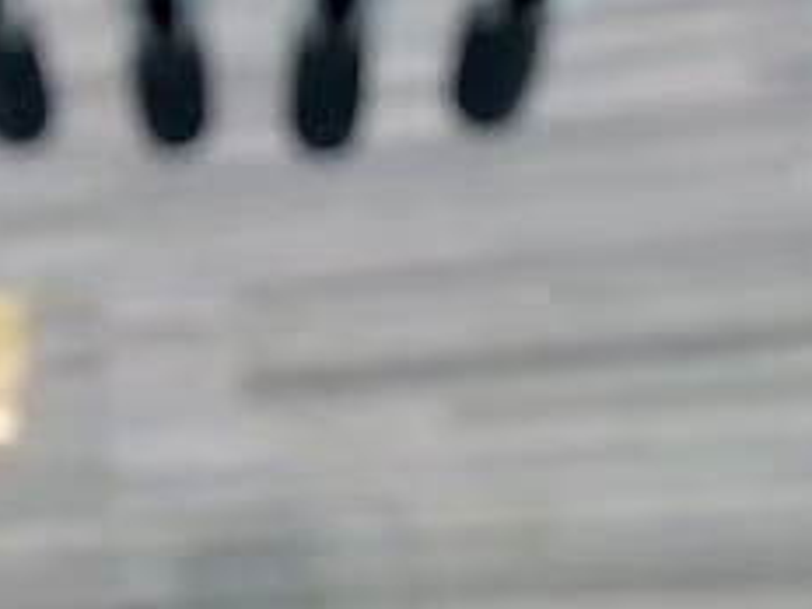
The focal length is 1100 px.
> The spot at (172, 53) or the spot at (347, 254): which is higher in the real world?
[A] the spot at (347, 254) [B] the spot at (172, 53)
[B]
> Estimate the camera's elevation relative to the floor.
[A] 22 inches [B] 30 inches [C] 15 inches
[A]
